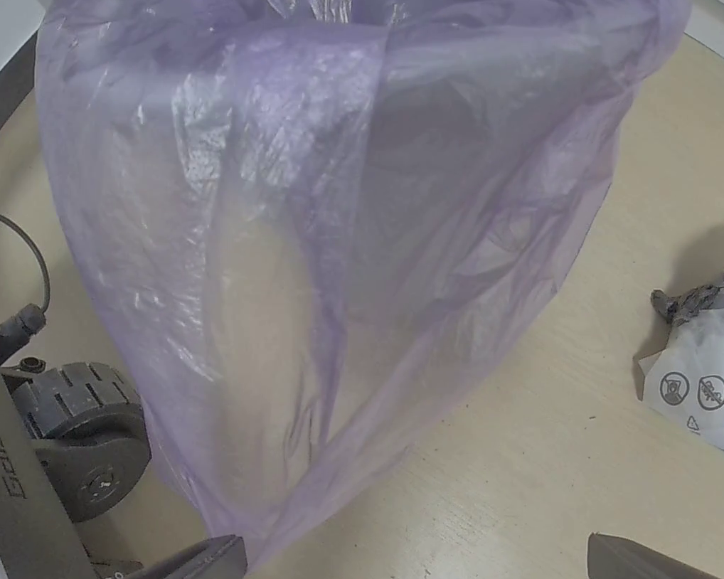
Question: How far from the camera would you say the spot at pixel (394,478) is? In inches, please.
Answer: 10.1 inches

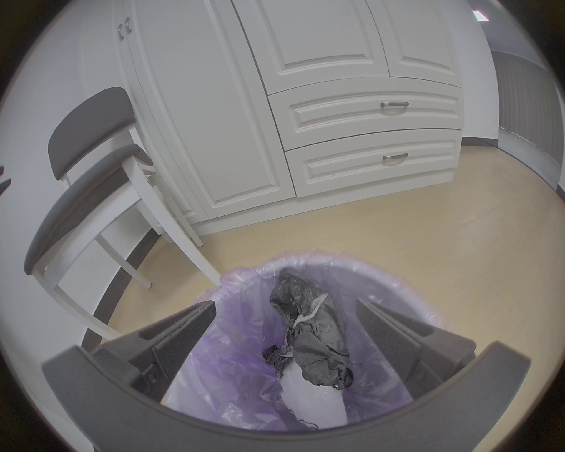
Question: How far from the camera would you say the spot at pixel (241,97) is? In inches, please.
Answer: 14.3 inches

